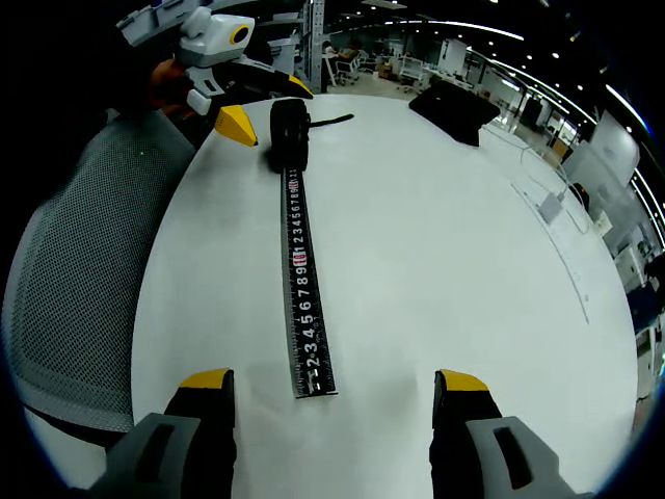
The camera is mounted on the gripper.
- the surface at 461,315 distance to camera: 16.1 centimeters
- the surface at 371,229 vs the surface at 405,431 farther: the surface at 371,229
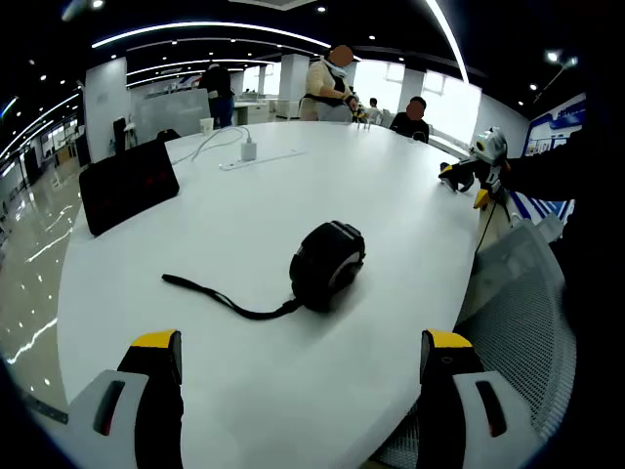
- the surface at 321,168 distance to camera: 57.1 centimeters
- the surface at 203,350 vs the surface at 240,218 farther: the surface at 240,218
